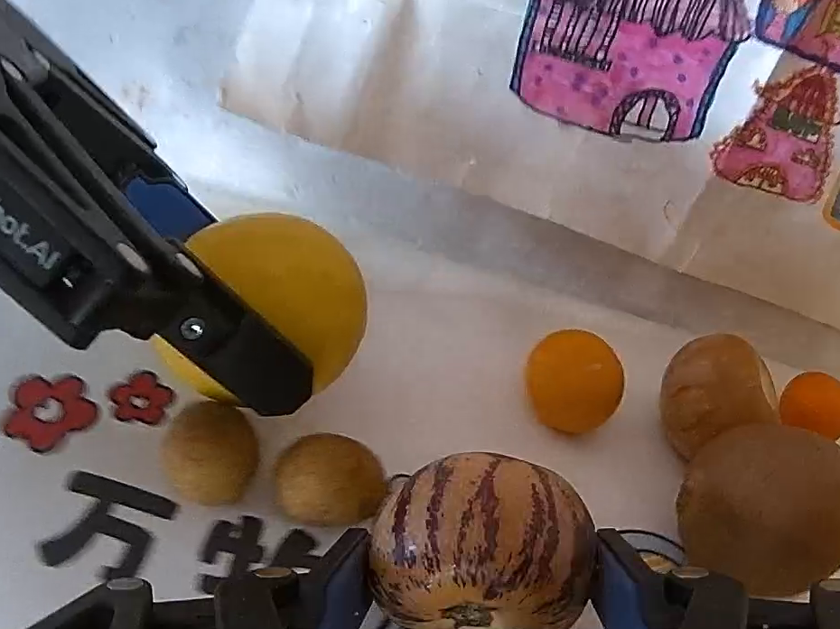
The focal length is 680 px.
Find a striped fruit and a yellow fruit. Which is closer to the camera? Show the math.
Striped fruit: at (481, 548), depth ≈ 12.1 cm
Yellow fruit: at (285, 266), depth ≈ 16.7 cm
Compare the depths: 12.1 < 16.7
Closer: striped fruit
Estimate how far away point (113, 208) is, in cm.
10.7
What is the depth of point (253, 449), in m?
0.175
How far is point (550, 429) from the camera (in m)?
0.236
